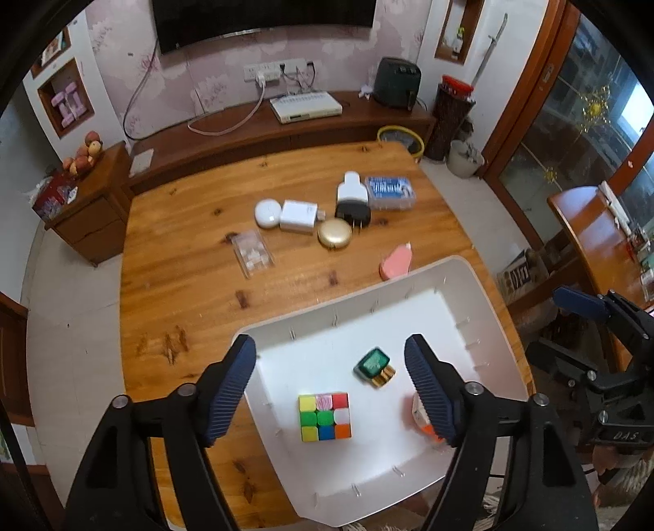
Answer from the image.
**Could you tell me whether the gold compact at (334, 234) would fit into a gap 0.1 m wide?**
Yes

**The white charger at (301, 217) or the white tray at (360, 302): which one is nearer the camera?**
white tray

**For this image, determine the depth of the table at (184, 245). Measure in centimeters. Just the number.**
37.7

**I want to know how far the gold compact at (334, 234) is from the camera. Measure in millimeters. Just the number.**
387

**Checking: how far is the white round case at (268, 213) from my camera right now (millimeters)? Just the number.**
390

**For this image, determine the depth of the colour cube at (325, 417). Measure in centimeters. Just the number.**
23.7

